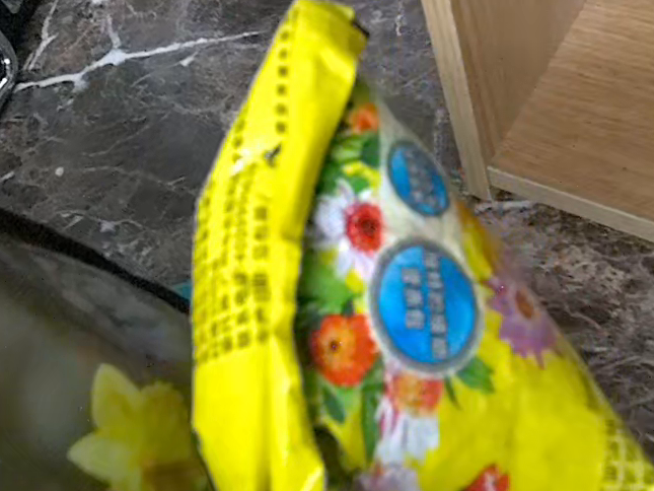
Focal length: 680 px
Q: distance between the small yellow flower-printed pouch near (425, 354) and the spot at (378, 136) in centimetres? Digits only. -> 3
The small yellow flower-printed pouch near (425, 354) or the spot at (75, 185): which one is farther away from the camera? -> spot at (75, 185)
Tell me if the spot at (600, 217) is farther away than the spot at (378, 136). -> yes
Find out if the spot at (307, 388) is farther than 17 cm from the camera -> no
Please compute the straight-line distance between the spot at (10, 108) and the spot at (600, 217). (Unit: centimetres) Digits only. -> 36
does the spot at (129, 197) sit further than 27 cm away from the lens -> yes
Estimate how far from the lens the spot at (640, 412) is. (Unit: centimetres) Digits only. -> 23
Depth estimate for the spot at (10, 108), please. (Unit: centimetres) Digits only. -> 44
